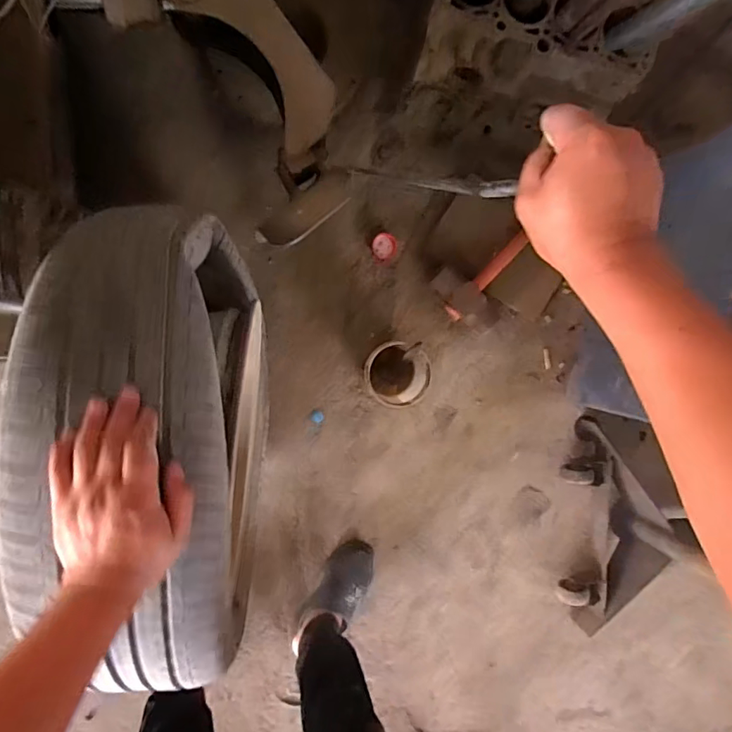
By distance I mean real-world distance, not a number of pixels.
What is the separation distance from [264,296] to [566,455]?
2.481ft

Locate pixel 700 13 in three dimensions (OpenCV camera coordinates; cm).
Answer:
(68.0, -71.7, 101.0)

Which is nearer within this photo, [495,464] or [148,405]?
[148,405]

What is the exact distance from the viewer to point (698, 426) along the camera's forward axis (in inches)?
11.72

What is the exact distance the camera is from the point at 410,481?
1.086 metres

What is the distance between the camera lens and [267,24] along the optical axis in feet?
2.248

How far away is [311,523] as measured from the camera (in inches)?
41.48

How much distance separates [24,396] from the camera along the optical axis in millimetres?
433

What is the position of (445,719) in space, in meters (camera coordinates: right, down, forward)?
(0.180, 0.802, 1.127)

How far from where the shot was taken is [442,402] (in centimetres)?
109.0

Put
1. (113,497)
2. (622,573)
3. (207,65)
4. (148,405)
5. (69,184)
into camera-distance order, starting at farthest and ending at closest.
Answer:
(622,573), (207,65), (69,184), (148,405), (113,497)

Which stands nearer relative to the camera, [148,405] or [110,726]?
[148,405]

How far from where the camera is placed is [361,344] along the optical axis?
106.5 centimetres

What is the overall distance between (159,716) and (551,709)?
0.887 m

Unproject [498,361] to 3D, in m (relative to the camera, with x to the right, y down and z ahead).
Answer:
(0.296, -0.010, 1.107)

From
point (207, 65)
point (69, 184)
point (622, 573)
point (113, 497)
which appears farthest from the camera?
point (622, 573)

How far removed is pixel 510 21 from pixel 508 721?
144.9 cm

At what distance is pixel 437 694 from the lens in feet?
3.670

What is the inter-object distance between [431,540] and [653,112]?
1104 mm

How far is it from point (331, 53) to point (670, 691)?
1646mm

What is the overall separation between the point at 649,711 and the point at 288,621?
2.968 feet

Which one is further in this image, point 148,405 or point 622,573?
point 622,573

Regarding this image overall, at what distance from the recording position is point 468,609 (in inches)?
44.60
